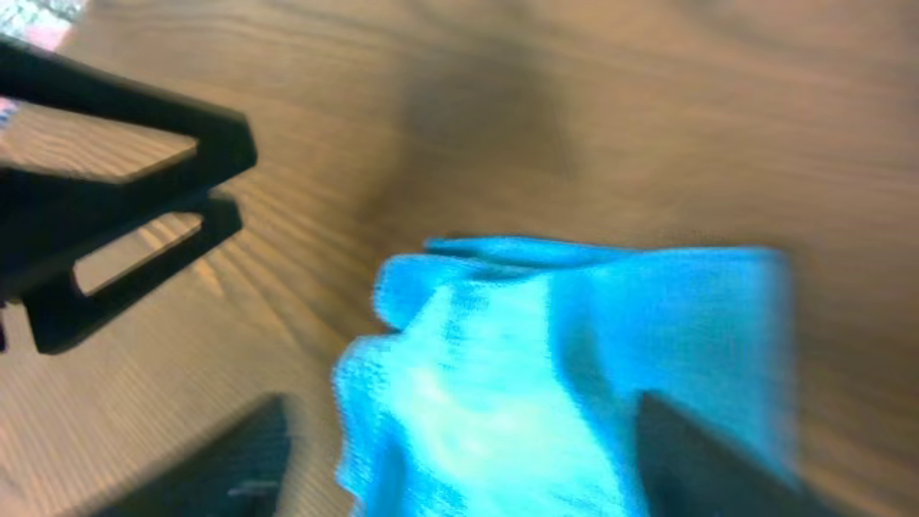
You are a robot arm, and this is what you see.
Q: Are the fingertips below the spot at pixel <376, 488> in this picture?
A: no
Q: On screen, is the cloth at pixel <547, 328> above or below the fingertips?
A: above
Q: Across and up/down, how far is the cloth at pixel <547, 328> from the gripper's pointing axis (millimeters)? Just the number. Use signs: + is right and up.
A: [33, -21]
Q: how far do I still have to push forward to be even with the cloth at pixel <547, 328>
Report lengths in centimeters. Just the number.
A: 6.9
